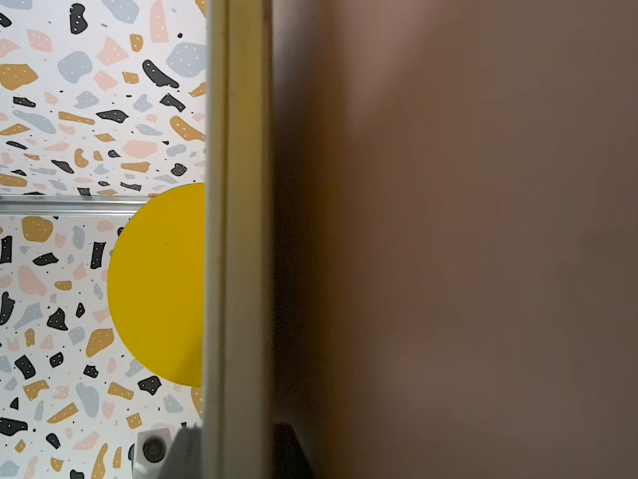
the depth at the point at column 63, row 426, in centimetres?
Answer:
approximately 70.6 centimetres
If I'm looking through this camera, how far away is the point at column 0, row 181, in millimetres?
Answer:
approximately 665 millimetres
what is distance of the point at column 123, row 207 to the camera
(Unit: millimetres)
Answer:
approximately 780 millimetres
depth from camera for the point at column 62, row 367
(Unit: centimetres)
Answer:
approximately 72.2 centimetres
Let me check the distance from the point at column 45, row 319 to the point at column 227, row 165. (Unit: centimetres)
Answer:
approximately 86.4 centimetres
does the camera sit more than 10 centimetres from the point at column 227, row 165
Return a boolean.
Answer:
false
